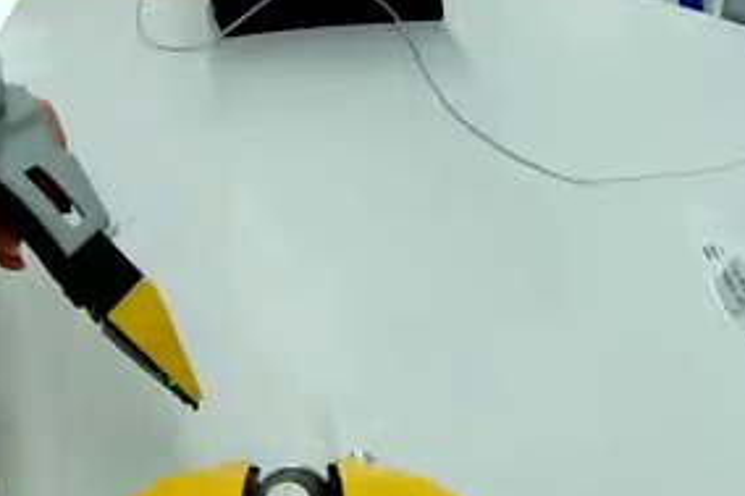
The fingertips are 121 millimeters off the tabletop.
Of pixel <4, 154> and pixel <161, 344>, pixel <4, 154> is higher.
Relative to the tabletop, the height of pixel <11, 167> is 125 millimeters.
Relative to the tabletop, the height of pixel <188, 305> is 0 millimeters.
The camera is 255 millimeters above the tabletop.
